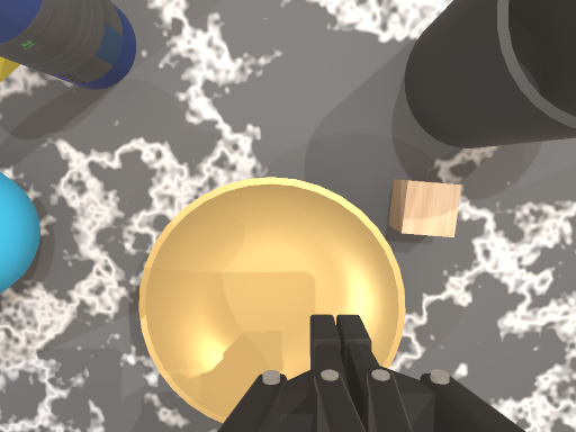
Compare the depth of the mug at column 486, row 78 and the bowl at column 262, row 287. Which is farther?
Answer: The bowl
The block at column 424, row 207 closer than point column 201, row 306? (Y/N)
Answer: Y
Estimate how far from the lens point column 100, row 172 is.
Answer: Around 19.4 cm
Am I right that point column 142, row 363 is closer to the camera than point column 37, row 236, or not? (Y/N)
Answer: N
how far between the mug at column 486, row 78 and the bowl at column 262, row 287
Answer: Around 13.6 cm
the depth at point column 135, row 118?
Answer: Around 19.0 cm
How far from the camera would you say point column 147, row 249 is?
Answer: Around 19.9 cm
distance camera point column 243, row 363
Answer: Around 19.9 cm
